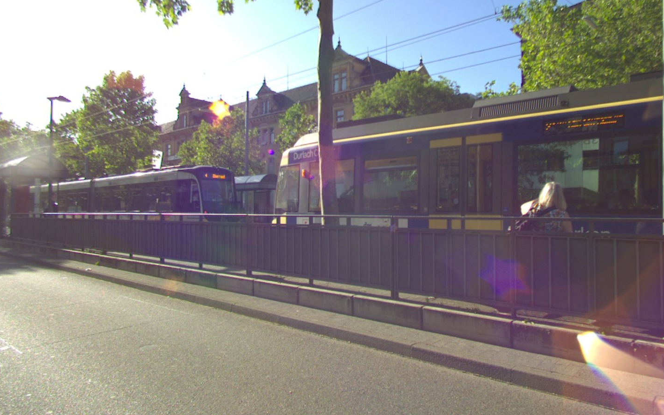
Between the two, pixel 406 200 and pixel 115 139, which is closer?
pixel 406 200

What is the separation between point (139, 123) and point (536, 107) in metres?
36.3

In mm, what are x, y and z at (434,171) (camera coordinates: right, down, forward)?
(2058, -711, 9187)

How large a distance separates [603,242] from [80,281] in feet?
31.6

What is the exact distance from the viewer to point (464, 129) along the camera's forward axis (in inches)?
345

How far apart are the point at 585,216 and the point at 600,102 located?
428 cm

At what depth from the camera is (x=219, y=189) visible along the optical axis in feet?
79.8

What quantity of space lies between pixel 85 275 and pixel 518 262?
9.28 metres

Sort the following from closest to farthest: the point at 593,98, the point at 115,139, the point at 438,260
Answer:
the point at 438,260, the point at 593,98, the point at 115,139

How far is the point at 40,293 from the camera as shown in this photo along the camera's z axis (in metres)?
8.46

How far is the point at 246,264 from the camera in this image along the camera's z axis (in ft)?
23.6

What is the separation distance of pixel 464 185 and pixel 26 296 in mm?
8017

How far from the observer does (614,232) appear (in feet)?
12.3

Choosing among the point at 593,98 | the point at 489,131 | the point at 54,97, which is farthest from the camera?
the point at 54,97

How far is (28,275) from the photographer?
1084 cm

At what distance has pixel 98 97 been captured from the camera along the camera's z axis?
3737 cm

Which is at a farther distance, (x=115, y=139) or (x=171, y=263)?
(x=115, y=139)

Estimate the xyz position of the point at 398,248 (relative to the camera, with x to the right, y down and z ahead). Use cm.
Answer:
(77, 46, 529)

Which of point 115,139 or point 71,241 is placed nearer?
point 71,241

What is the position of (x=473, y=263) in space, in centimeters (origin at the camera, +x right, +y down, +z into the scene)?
(144, 55, 464)

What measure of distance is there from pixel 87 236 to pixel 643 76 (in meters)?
12.4

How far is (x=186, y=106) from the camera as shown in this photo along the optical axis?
74.4 meters

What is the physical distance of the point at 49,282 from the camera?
973 cm
